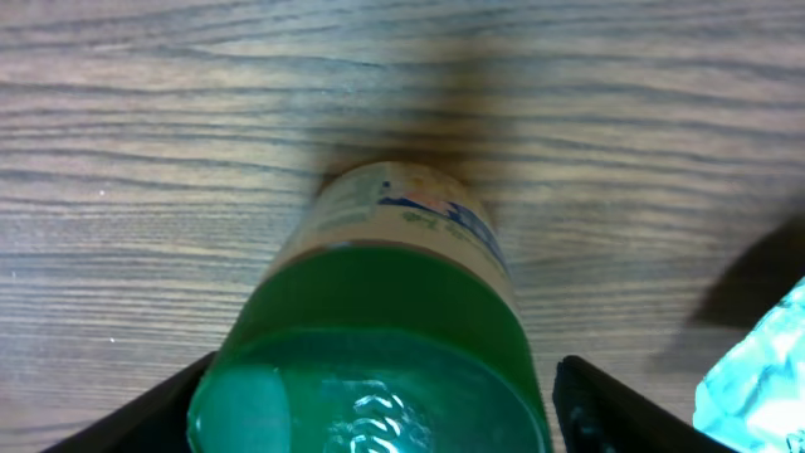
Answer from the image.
Operator: If the green lid near (377, 340) is handed over to where the teal packet near (767, 371) sits, which way does it travel in the image, left or right?
Robot: right
Operator: Is it false that the teal packet near (767, 371) sits right of the photo's centre?
Robot: no
Operator: With only the camera's flash as light, would the teal packet near (767, 371) receive more flash light than the green lid near (377, 340)?
Robot: no
Operator: If they were exactly equal in size, which would fill more of the frame: the green lid near (377, 340) or the teal packet near (767, 371)?
Robot: the green lid
